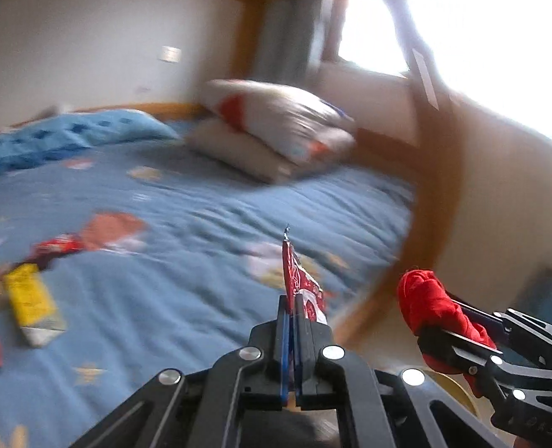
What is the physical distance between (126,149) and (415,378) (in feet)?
3.894

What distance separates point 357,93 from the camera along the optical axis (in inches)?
41.33

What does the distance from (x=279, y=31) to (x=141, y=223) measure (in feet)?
4.495

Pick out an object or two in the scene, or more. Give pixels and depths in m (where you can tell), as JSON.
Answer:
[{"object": "yellow packet", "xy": [32, 303]}, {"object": "red wrapper", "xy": [55, 247]}, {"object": "bed", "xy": [206, 228], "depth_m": 0.480}]

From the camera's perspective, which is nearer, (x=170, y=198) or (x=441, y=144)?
(x=441, y=144)

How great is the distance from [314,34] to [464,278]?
1.415 metres

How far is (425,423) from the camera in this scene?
0.042 meters

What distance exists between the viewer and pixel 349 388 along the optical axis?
0.058 m

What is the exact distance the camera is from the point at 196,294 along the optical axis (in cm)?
33.8

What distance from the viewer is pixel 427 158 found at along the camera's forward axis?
461 mm

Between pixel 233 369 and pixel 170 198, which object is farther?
pixel 170 198

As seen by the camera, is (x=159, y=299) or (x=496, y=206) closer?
(x=159, y=299)

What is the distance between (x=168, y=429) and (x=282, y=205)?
567mm

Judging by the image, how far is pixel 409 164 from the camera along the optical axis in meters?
0.933

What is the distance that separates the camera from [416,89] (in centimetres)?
44.0

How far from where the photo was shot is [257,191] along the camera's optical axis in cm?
68.7

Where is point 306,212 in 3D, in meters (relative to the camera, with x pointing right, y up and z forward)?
(0.071, 0.027, 0.600)

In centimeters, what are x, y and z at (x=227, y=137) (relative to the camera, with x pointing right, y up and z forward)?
(-17.0, 30.5, 86.0)
